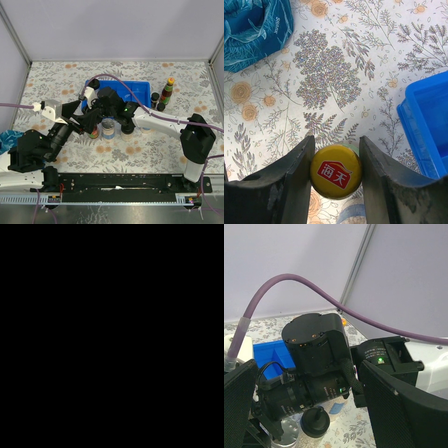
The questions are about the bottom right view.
**Question:** Going 7 centimeters along the direction the fingers point: short of the black dome at (314, 422) still?
A. No
B. Yes
**Answer:** A. No

